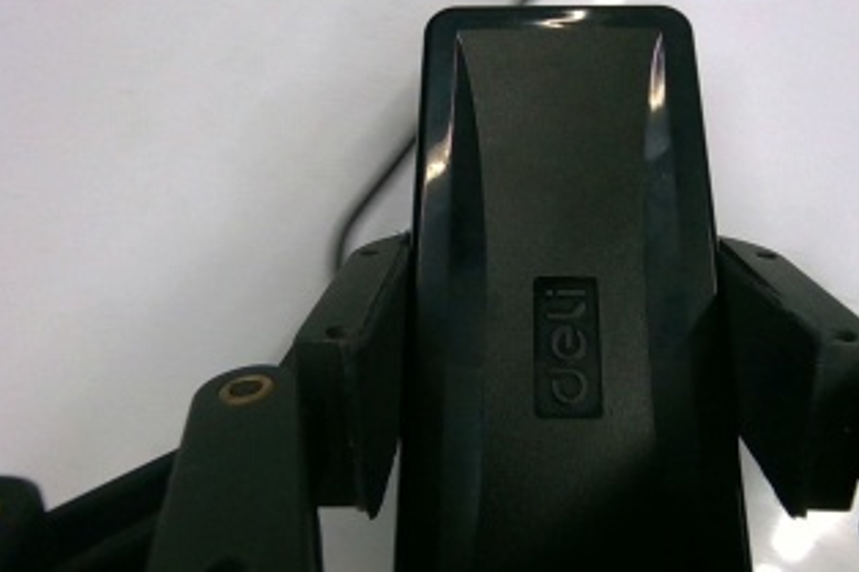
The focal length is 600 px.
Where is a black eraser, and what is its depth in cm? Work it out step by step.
Location: (564, 286)
Edges: (414, 288), (715, 288)
Span in the image = 715 − 414 = 301 px
True span ≈ 4.2 cm
Depth = focal length × true span ÷ span in the image = 600 × 4.2 ÷ 301 = 8.4 cm
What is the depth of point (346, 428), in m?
0.07
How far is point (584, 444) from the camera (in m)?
0.07
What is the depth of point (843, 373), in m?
0.06
